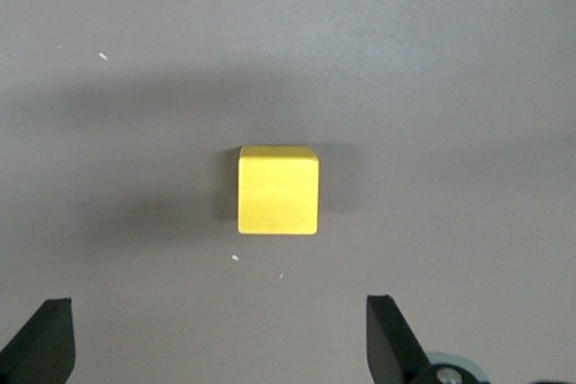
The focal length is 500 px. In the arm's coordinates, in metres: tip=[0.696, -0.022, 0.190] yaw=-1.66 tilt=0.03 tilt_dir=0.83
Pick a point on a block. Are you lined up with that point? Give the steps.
Block: at (276, 190)
Spot straight below the gripper: (239, 197)
Offset right in the image ≈ 0.023 m
Offset up in the image ≈ 0.004 m
Image right, in the arm's axes = (cos(yaw), sin(yaw)) = (cos(-1.66), sin(-1.66)) = (-0.089, -0.996)
Image up, in the arm's axes = (-sin(yaw), cos(yaw)) = (0.996, -0.089)
Move = offset right × image right + offset up × image up = 0.023 × (-0.089, -0.996) + 0.004 × (0.996, -0.089) = (0.002, -0.023) m
Target = tip + move = (0.696, -0.022) + (0.002, -0.023) = (0.698, -0.045) m
Length of the move = √(0.002² + (-0.023)²) = 0.023 m
Lined up (within 0.02 m)? 0.023 ≥ 0.02, so no
